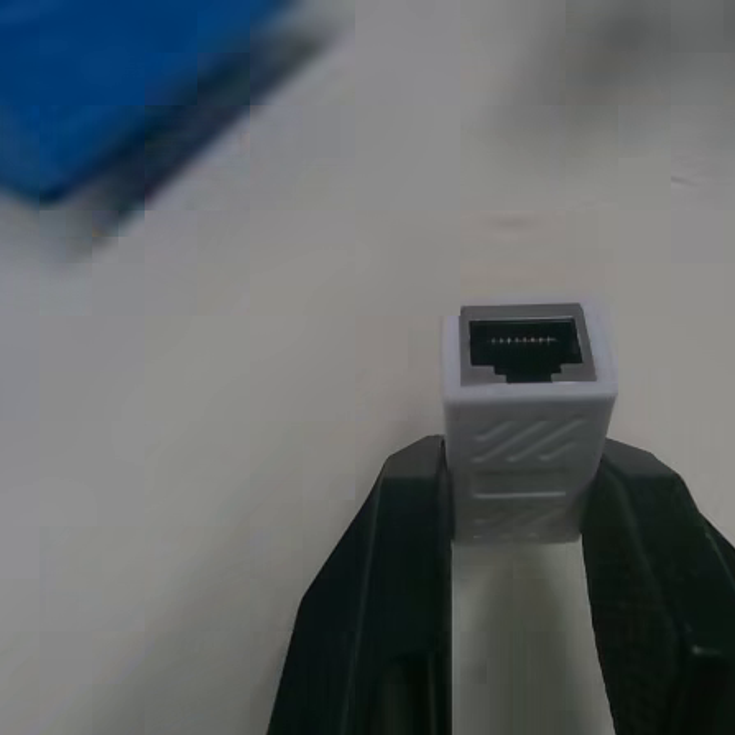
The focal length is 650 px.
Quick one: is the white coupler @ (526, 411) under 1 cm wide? nope
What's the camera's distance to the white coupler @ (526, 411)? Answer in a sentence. I'd estimate 7.8 cm.
